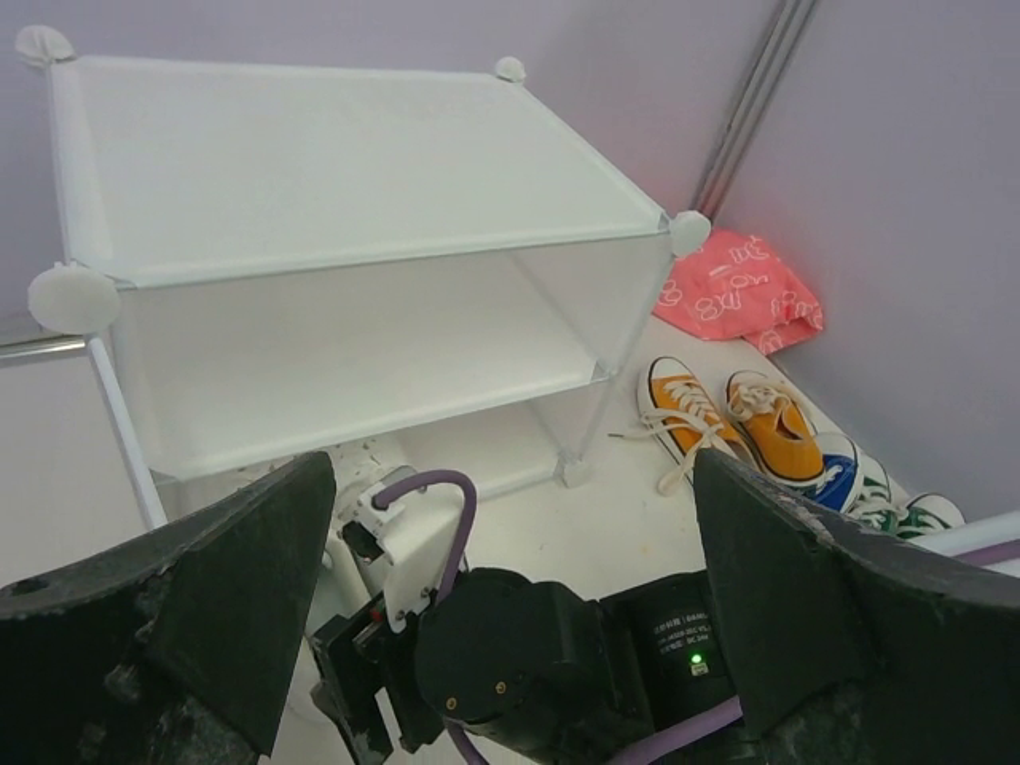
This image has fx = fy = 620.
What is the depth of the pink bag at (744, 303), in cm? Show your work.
Real size ≈ 16.0 cm
Opposite edges: (727, 338), (772, 249)
Apparent size = √((772 − 727)² + (338 − 249)²) = 100 px
Depth = focal length × real size / apparent size = 620 × 16.0 / 100 = 99.2 cm
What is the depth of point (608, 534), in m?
0.658
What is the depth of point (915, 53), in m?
0.763
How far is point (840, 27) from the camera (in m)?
0.834
